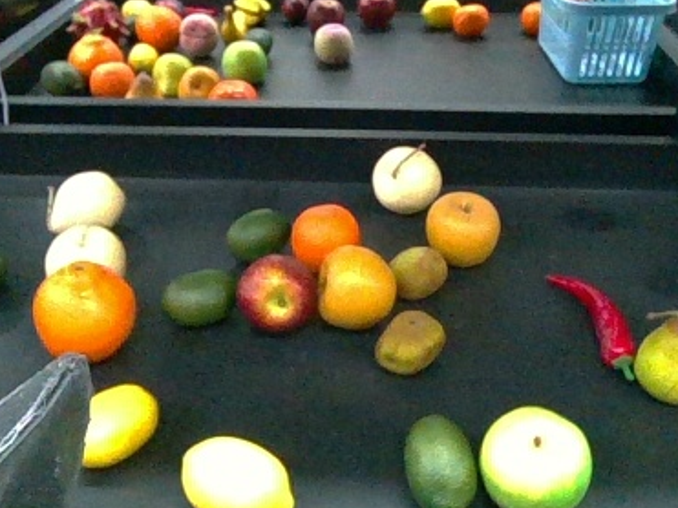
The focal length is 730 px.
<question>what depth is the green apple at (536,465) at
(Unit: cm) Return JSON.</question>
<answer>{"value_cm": 55.0}</answer>
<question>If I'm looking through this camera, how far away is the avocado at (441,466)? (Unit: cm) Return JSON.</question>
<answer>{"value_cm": 56.8}</answer>
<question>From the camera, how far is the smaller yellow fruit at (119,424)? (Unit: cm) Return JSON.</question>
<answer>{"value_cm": 60.8}</answer>
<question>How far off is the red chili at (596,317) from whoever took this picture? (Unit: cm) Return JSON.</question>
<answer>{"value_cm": 75.7}</answer>
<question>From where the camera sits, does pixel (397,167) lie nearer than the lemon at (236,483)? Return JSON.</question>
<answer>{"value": false}</answer>
